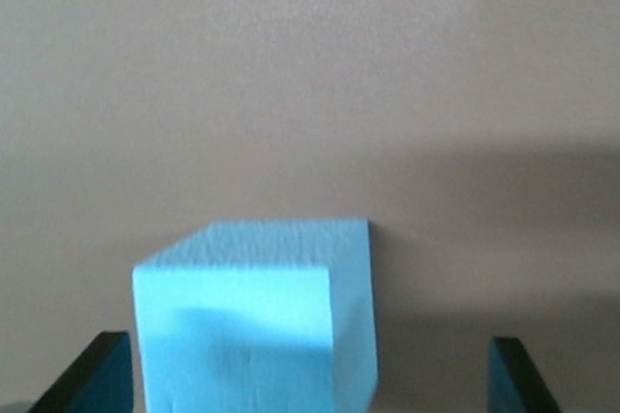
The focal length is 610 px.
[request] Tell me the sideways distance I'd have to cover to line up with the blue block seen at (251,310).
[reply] Looks like 1.6cm left.
